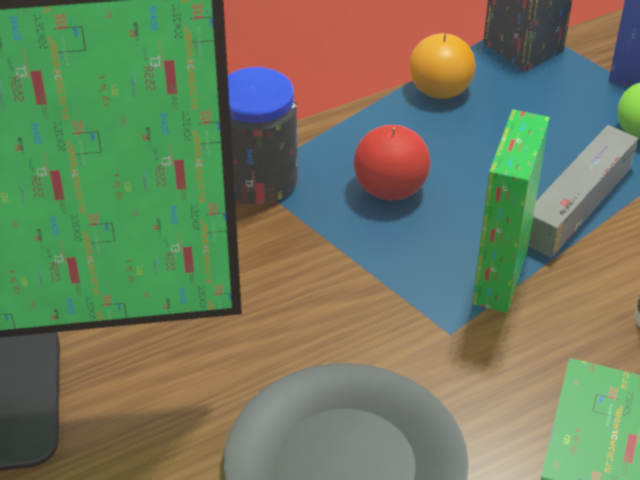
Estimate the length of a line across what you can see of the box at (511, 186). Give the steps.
Physical span ≈ 20.2 cm
Endpoints: (492, 308), (524, 112)
Span in the image = √((524 − 492)² + (308 − 112)²) = 199 px
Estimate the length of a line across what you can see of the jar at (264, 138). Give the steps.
Physical span ≈ 14.6 cm
Endpoints: (261, 67), (268, 202)
Span in the image = √((268 − 261)² + (202 − 67)²) = 135 px
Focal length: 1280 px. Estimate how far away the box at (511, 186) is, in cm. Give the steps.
Depth = focal length × physical span / span in the image = 1280 × 20.2 / 199 = 129.9 cm
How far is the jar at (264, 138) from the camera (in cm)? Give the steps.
Depth = focal length × physical span / span in the image = 1280 × 14.6 / 135 = 138.4 cm
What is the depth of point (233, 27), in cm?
321.6
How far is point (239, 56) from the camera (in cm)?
313.0
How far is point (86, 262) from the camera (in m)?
1.095
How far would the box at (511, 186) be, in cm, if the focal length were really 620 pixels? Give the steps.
Depth = focal length × physical span / span in the image = 620 × 20.2 / 199 = 62.9 cm
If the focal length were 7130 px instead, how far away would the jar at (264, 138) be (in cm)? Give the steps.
Depth = focal length × physical span / span in the image = 7130 × 14.6 / 135 = 771.1 cm
